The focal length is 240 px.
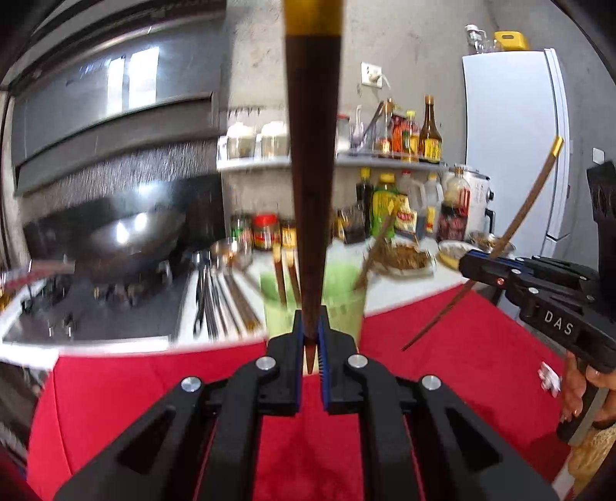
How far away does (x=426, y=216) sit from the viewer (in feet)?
2.700

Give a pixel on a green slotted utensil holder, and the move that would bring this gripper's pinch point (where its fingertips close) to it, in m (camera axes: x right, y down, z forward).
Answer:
(339, 301), offset (0.040, 0.017, 0.162)

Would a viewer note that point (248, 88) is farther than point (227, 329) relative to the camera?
Yes

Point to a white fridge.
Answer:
[512, 147]

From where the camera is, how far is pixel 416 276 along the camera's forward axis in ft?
1.934

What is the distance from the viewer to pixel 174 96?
46.7cm

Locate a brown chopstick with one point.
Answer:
[311,174]

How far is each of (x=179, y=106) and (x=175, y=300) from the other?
533mm

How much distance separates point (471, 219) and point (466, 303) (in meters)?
0.475

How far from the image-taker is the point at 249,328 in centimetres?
42.1

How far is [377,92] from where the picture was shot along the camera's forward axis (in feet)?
2.225

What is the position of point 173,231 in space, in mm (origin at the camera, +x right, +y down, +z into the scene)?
(-290, -60, 453)

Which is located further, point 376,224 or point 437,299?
point 376,224

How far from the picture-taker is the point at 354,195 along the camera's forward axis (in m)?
0.818

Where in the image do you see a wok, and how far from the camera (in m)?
[116, 239], 0.535 m

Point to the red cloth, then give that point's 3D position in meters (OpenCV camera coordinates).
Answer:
(443, 347), at (0.244, 0.157, 0.354)

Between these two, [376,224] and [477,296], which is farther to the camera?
[376,224]

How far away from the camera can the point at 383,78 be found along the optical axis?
655 millimetres

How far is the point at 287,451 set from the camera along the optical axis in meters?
0.212

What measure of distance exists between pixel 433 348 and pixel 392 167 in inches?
26.31

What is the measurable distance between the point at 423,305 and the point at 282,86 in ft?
2.396

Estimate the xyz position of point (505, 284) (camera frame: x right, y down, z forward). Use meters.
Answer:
(0.134, 0.017, 0.118)
